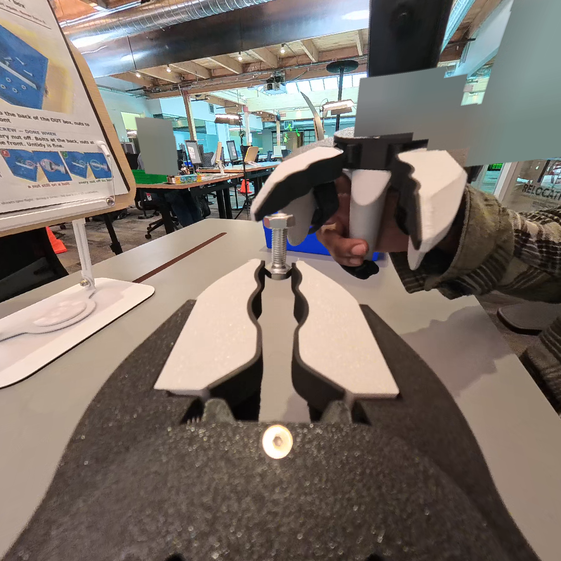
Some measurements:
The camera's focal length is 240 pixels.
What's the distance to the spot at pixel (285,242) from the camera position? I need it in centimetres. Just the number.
12.0
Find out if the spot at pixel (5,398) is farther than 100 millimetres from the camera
Yes
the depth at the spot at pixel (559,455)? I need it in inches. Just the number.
7.2
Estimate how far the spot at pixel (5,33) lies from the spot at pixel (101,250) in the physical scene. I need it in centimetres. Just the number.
311.2
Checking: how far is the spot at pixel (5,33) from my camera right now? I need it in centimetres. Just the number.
26.2
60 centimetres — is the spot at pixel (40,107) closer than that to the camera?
Yes
